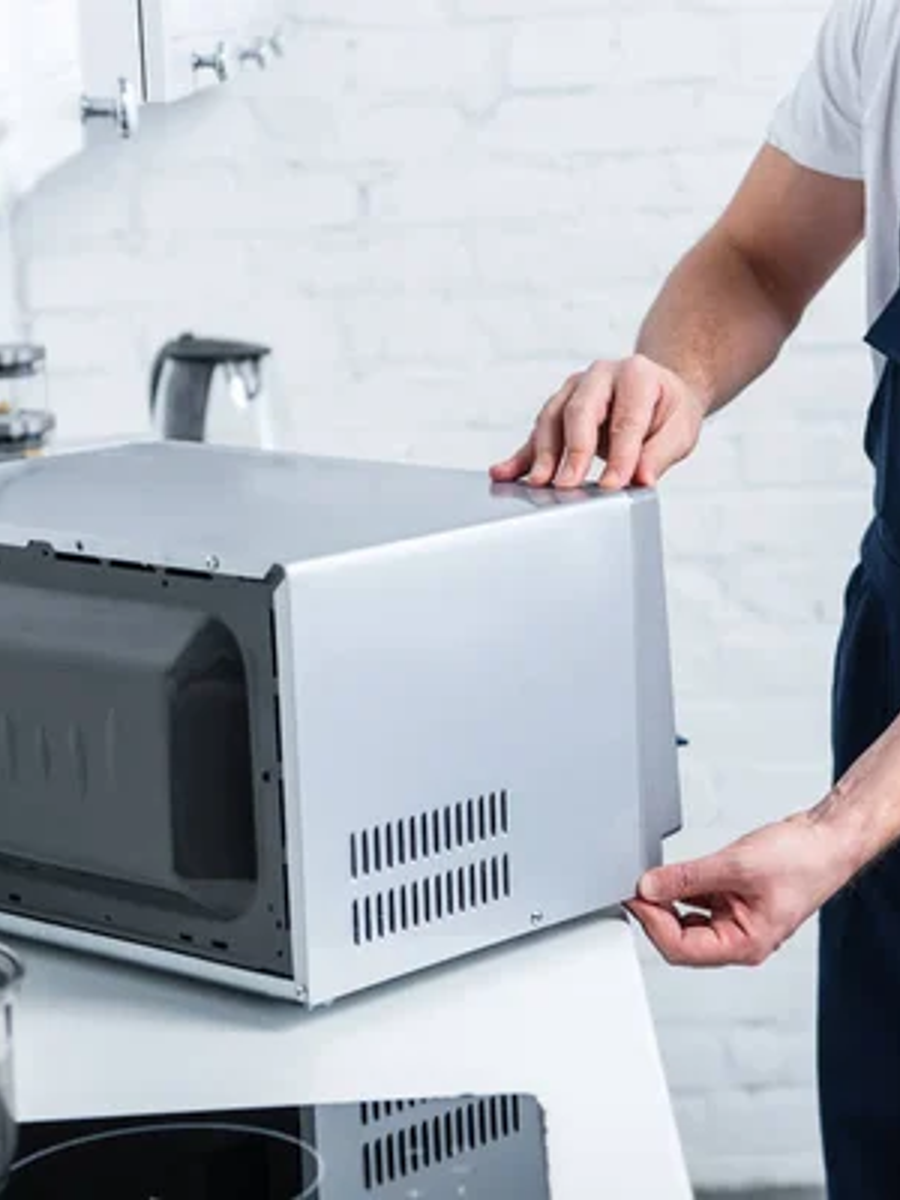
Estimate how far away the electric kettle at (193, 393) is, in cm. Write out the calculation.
Edge pixels: (148, 389), (264, 389)
Real size ≈ 10.2 cm
Size in pixels = 264 − 148 = 116 px
Focal length ≈ 5020 px
Depth = focal length × real size ÷ size in pixels = 5020 × 10.2 ÷ 116 = 441.4 cm
